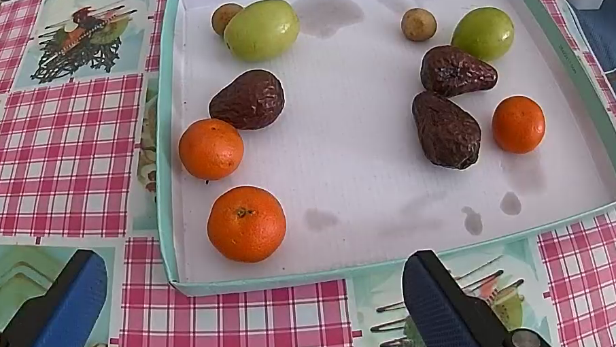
### Which way should the gripper drift, right or left, to bump into the small brown fruit near (417, 23)?
Right.

### If a scanner read this picture from top to bottom, which of the small brown fruit near (417, 23) or the orange near (247, 222) would get scanned last?
The orange.

### For the orange near (247, 222) to have a larger x coordinate than the small brown fruit near (417, 23), which way must the x-axis increase across the image: left or right?
Left.

